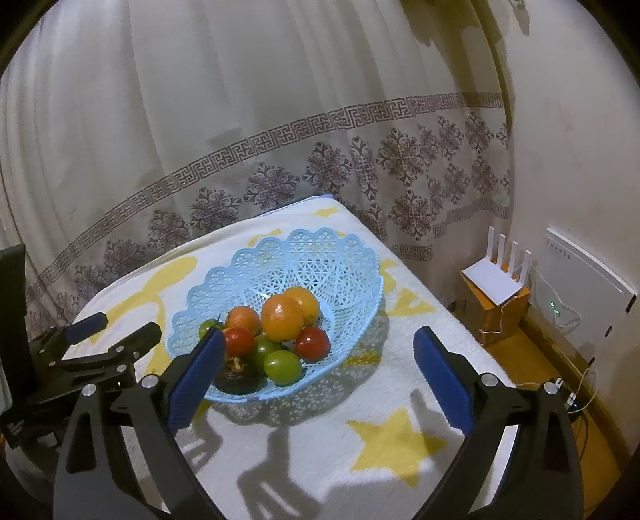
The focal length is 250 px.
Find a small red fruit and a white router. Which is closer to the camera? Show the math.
Small red fruit: at (312, 342), depth ~ 19.4 cm
White router: at (499, 284), depth ~ 71.0 cm
Depths: 19.4 < 71.0
Answer: small red fruit
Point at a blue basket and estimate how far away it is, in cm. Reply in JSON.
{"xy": [339, 269], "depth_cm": 26.5}
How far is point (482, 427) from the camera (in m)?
0.046
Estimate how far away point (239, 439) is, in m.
0.153
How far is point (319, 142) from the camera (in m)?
0.556
